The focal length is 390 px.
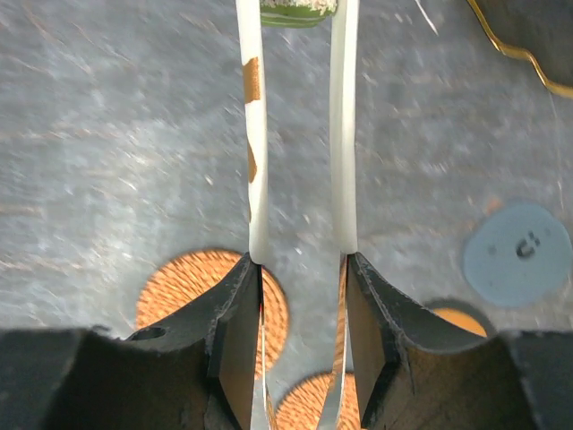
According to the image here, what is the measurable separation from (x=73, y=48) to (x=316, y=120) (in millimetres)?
161

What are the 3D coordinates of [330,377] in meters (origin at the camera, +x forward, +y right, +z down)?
(0.287, 0.034, 0.122)

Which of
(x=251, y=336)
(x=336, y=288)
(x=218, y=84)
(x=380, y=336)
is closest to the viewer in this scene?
(x=380, y=336)

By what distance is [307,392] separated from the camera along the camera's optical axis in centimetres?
29.4

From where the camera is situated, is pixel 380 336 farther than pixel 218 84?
No

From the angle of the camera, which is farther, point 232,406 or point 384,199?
point 384,199

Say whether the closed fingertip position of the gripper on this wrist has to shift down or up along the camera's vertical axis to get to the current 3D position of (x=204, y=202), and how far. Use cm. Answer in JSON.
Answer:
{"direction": "up", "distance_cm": 2.6}

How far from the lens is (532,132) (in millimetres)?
276

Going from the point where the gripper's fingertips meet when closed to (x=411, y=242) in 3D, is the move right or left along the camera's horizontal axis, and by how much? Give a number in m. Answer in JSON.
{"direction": "right", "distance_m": 0.086}

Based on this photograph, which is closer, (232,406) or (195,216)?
(232,406)

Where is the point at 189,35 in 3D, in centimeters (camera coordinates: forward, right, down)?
(25.4, -6.3, -11.6)

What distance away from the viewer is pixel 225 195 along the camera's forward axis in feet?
0.890

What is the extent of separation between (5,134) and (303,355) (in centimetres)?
25.1

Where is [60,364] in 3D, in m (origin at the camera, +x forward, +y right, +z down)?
(0.034, -0.019, 0.013)

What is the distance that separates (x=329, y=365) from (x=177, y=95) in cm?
22.4

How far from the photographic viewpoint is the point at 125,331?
282mm

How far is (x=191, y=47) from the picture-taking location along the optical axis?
0.839ft

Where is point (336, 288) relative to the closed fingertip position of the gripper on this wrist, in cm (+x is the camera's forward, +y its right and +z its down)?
(13.7, 3.0, 3.7)

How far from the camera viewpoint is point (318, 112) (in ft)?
0.873

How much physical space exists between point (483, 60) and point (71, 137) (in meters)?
0.287

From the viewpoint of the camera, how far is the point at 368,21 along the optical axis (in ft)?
0.848

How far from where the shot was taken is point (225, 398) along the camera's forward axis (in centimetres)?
7.7

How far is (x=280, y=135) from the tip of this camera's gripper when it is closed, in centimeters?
13.8

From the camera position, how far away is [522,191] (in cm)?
28.2

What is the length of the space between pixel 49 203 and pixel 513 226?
1.090ft

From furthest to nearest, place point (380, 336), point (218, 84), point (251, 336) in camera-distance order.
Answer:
point (218, 84) → point (251, 336) → point (380, 336)

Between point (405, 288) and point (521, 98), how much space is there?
0.164 m
